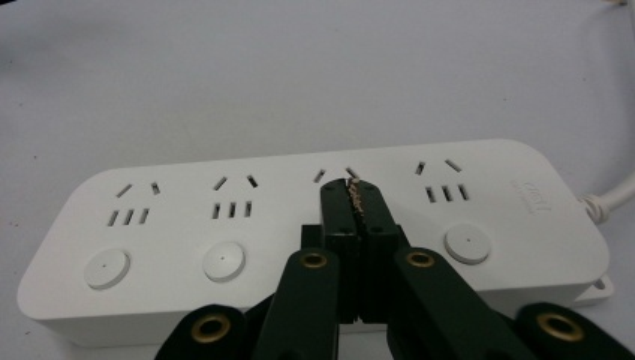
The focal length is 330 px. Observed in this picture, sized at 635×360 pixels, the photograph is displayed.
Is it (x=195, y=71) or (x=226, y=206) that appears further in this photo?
(x=195, y=71)

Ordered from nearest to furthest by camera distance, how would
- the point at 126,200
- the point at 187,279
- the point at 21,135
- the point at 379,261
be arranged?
the point at 379,261
the point at 187,279
the point at 126,200
the point at 21,135

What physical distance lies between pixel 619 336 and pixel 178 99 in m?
0.263

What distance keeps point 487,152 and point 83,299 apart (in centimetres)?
15.9

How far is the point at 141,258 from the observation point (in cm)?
11.3

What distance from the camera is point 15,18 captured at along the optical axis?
35.8cm

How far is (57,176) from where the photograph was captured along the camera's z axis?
0.189 metres

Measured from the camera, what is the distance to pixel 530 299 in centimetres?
10.6

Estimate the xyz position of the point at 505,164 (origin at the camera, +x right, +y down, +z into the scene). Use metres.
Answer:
(0.076, -0.006, 0.131)

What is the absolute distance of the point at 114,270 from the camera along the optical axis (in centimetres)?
10.9

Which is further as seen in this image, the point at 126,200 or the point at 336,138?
the point at 336,138

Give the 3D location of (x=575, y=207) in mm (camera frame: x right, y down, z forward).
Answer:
(93, 10, 116)

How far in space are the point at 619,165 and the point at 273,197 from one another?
6.98 inches

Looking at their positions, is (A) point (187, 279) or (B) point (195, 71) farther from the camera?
(B) point (195, 71)

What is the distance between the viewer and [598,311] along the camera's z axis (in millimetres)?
122

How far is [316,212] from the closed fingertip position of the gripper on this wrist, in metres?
0.013

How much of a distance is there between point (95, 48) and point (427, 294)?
1.169 feet

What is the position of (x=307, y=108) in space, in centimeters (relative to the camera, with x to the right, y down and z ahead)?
(-0.6, -4.7, 21.5)

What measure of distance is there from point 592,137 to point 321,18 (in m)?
0.233

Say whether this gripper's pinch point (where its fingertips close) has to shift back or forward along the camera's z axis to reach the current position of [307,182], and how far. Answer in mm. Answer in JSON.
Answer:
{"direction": "forward", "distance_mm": 19}

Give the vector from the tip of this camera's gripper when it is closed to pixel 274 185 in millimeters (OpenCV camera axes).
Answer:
(-26, -4, 19)

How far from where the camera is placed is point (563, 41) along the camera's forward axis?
0.249 meters

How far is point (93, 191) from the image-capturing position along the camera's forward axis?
0.135 m

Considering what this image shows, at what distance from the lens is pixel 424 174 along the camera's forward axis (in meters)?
0.131

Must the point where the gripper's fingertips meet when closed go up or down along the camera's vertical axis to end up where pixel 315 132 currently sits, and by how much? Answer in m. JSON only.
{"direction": "up", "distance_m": 0.035}

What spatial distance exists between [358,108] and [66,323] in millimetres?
178

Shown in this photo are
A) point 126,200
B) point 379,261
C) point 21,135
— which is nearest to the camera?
point 379,261
